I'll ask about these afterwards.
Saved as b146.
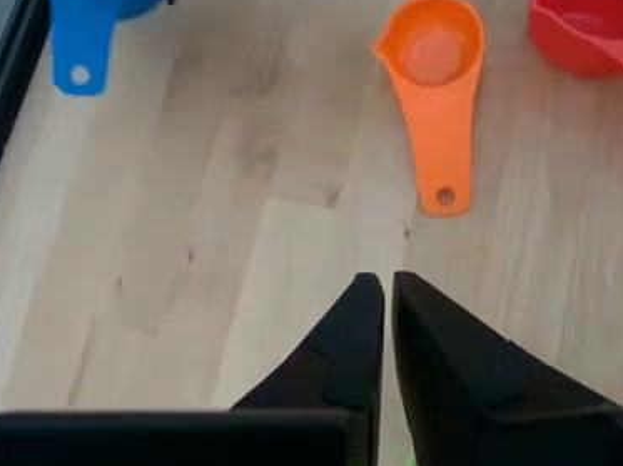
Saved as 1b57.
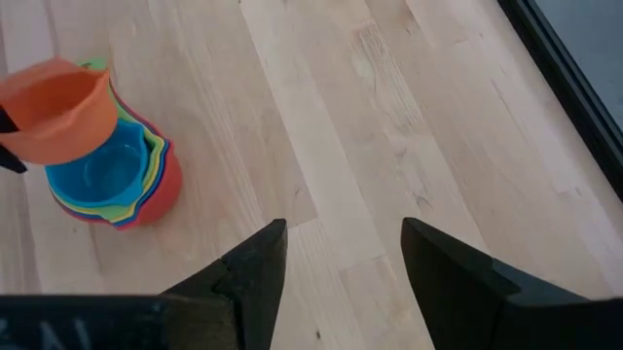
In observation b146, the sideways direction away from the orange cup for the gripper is left.
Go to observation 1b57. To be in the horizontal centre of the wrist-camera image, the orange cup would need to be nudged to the right.
